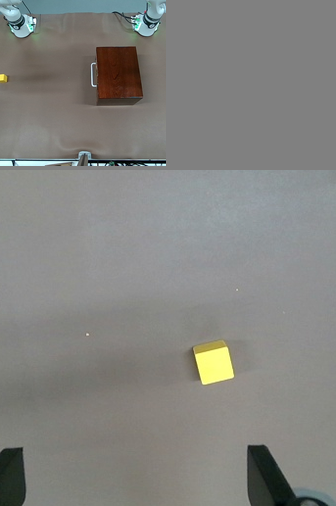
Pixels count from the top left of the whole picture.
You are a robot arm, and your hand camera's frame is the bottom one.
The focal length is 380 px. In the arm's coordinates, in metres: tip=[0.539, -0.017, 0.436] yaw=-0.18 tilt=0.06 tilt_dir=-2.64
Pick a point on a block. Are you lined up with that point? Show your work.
Block: at (213, 363)
Spot straight below the gripper: (164, 310)
Offset right in the image ≈ 0.073 m
Offset up in the image ≈ -0.072 m
Image right, in the arm's axes = (cos(yaw), sin(yaw)) = (cos(-0.18), sin(-0.18)) = (0.984, -0.179)
Image up, in the arm's axes = (-sin(yaw), cos(yaw)) = (0.179, 0.984)
Move = offset right * image right + offset up * image up = 0.073 * (0.984, -0.179) + (-0.072) * (0.179, 0.984) = (0.059, -0.084) m
Goal = tip + move = (0.539, -0.017) + (0.059, -0.084) = (0.598, -0.101) m
Length of the move = sqrt(0.059^2 + (-0.084)^2) = 0.103 m
Lined up (within 0.02 m)? 0.103 >= 0.02, so no
